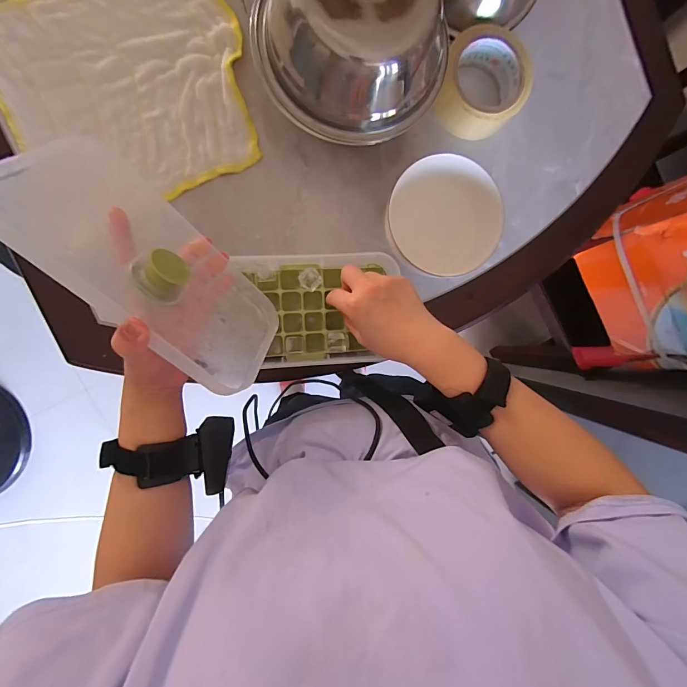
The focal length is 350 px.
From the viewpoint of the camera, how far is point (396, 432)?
359 millimetres

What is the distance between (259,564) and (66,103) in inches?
19.39

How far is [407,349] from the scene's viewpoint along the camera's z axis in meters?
0.32

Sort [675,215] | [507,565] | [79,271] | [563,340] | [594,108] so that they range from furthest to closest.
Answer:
[563,340] → [675,215] → [594,108] → [79,271] → [507,565]

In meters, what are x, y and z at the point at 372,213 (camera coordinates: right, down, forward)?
(0.036, -0.161, 0.432)

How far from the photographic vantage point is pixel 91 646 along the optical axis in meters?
0.21

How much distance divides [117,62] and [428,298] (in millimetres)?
439

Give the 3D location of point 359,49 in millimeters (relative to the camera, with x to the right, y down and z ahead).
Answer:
(14, -258, 307)

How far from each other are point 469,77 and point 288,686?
1.948 feet

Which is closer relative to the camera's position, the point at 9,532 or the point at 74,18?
the point at 74,18

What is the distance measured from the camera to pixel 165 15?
15.01 inches

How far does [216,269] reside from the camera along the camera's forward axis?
0.34 metres

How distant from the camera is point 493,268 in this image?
450mm

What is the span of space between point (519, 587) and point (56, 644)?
27.0 centimetres

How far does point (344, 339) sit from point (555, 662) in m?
0.30

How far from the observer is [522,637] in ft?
0.50

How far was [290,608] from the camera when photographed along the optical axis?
0.564 feet

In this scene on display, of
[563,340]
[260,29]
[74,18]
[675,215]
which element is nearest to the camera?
[260,29]

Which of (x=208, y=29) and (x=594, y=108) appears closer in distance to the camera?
(x=208, y=29)

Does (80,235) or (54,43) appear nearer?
(80,235)

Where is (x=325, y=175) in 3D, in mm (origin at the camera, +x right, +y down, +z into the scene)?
(-21, -201, 418)

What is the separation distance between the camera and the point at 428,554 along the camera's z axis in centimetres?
18.9

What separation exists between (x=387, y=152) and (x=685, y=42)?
96.6 cm
